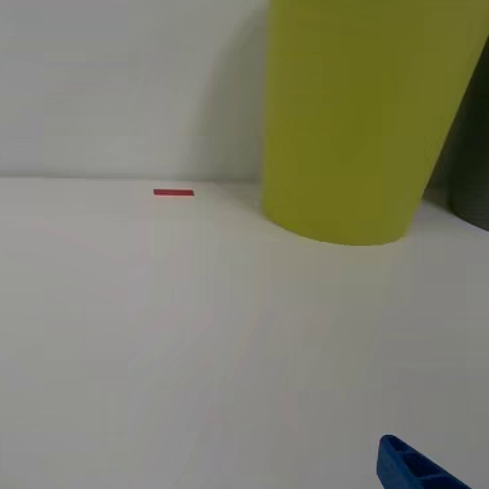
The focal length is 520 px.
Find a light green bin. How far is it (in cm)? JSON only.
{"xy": [366, 101], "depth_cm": 42.7}
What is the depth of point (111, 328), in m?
0.359
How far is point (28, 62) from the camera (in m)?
0.546
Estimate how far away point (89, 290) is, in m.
0.401
